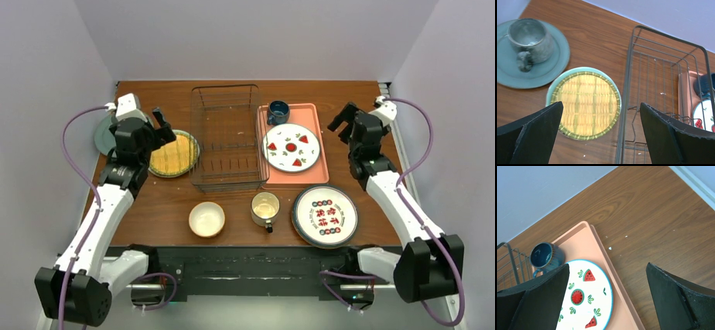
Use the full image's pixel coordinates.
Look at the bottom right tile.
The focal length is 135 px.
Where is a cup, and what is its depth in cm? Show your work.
Location: (544, 256)
Endpoints: (530, 262), (562, 250)
Size in pixels = √((562 - 530)² + (262 - 250)²) = 34 px
Real size ≈ 9.1 cm
Distance from the camera = focal length × real size / size in pixels = 135 × 9.1 / 34 = 36.1 cm
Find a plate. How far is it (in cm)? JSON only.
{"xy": [582, 299], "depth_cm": 33.8}
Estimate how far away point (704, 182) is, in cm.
36.6
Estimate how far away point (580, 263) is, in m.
0.365
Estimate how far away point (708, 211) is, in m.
0.322
